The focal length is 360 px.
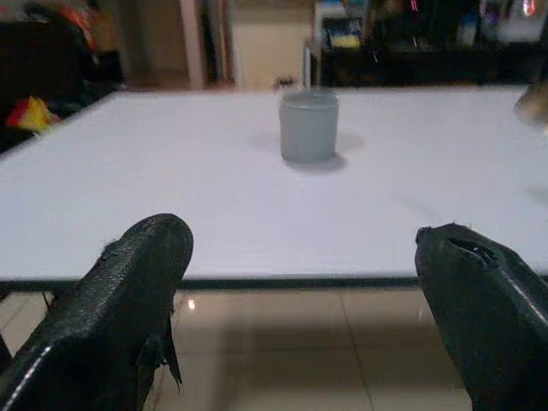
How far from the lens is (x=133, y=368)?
0.066m

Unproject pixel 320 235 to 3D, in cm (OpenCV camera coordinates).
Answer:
(4.0, 2.6, 32.0)

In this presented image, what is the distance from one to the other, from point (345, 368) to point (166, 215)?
37.40 inches

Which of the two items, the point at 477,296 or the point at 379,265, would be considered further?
the point at 379,265

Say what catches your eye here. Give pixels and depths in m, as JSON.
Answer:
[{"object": "cup", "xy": [308, 127], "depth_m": 0.444}]

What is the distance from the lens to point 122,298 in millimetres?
64

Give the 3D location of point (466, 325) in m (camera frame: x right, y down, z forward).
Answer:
(0.041, 0.026, 0.077)

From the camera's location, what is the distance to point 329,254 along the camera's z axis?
0.295 meters

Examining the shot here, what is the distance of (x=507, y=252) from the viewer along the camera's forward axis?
7.5cm

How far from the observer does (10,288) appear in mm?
277

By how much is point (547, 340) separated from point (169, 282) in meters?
0.075

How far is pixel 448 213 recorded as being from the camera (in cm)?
34.9

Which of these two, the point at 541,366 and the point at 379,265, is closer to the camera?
the point at 541,366

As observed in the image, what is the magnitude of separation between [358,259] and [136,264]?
0.789 ft

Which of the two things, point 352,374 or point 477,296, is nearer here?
point 477,296

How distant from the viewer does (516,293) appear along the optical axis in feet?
0.216

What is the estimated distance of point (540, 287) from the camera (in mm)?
66

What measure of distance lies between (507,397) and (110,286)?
75 millimetres
